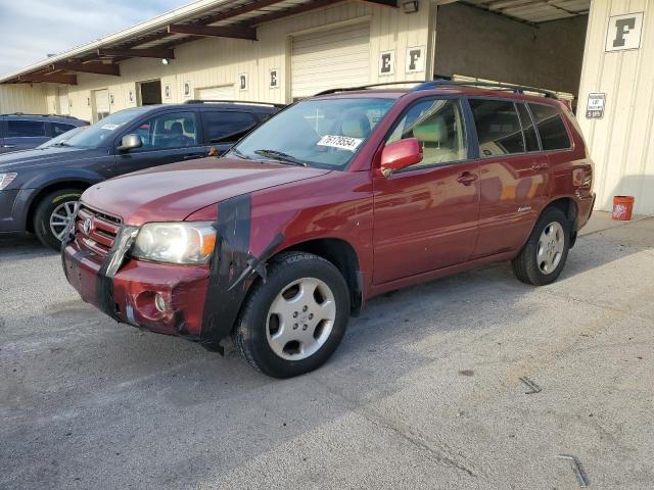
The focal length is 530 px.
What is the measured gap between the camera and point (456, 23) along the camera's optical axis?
486 inches

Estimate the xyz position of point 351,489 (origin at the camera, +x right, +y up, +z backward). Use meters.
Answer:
(0.10, -1.05, -2.25)

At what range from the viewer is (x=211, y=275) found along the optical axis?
272 cm

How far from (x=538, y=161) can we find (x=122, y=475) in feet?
13.1

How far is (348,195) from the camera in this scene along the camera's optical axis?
3248 millimetres

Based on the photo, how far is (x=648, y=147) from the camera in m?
8.81

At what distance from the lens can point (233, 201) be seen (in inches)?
113

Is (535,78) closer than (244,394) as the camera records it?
No

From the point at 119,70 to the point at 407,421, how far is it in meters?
23.6

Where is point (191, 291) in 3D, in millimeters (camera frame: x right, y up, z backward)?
(-691, -237, -2682)

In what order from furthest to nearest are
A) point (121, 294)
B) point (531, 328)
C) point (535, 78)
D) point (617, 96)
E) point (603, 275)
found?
point (535, 78), point (617, 96), point (603, 275), point (531, 328), point (121, 294)

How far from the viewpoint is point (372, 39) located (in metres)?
11.6

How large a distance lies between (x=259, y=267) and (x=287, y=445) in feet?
3.00

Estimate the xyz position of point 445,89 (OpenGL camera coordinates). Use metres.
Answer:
(0.91, 1.20, -4.06)

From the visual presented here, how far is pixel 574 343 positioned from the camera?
12.3 feet

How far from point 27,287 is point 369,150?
3.58 m

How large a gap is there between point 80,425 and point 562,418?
2523mm

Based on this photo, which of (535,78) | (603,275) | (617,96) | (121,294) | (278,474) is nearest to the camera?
(278,474)

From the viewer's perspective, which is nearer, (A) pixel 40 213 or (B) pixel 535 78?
(A) pixel 40 213

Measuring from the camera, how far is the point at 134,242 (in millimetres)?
2830

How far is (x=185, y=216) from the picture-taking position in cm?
275

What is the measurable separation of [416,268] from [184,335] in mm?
1764
